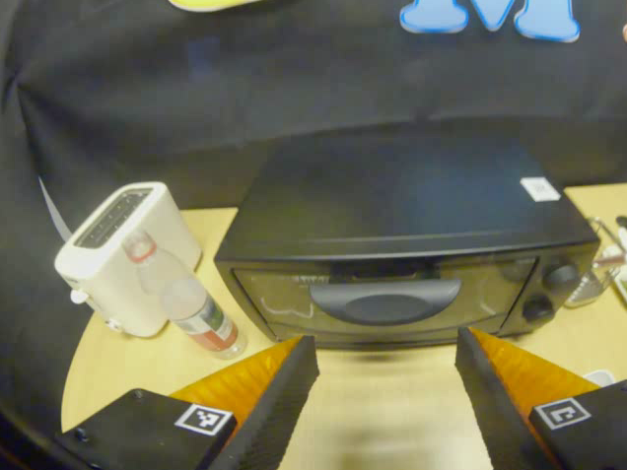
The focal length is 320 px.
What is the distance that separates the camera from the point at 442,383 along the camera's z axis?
26.2 cm

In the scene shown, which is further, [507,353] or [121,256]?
[121,256]

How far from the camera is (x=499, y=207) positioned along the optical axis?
0.211 metres

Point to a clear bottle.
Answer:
(192, 309)

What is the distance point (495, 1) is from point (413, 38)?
168 millimetres

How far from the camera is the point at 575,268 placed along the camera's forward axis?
0.581ft

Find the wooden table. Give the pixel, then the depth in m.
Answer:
[141, 351], 0.372 m

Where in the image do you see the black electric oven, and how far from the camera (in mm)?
(397, 218), 226 mm

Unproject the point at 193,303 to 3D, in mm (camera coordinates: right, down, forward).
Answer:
(-119, 77, 288)

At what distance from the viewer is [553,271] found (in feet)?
0.606

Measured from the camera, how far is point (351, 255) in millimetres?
204

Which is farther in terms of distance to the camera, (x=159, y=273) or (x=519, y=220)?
(x=159, y=273)

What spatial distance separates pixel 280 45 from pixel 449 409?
609mm

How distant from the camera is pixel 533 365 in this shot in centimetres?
9.0

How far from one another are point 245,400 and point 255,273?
0.140 metres

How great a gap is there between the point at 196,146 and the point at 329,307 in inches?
20.83

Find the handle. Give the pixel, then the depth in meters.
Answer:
[385, 300], 0.195 meters

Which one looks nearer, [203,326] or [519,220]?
[519,220]

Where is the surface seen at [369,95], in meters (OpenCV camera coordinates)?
(0.087, -0.270, 0.482)

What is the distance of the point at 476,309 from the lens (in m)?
0.234

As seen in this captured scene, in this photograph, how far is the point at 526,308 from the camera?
8.73 inches

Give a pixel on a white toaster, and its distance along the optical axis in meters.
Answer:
[119, 257], 0.354 meters
